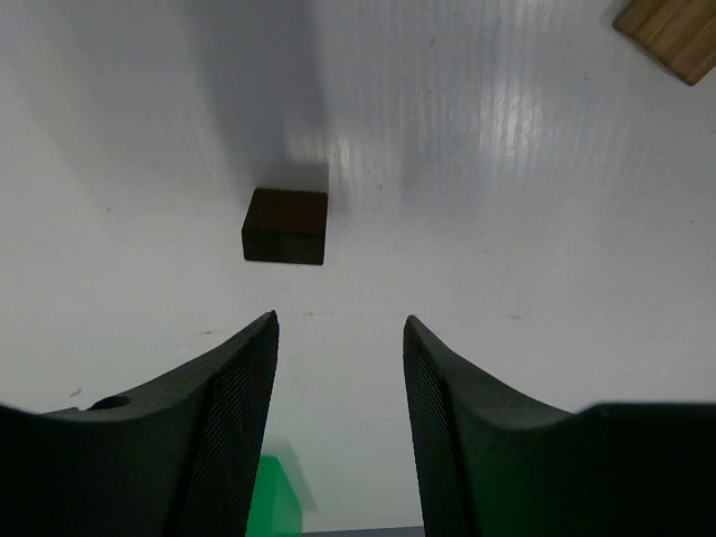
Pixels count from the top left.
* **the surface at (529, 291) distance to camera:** 21.6 centimetres
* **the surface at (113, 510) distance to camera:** 5.8 centimetres
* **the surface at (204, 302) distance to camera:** 21.6 centimetres
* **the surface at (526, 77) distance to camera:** 14.7 centimetres
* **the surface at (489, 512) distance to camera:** 6.1 centimetres
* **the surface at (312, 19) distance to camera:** 13.4 centimetres
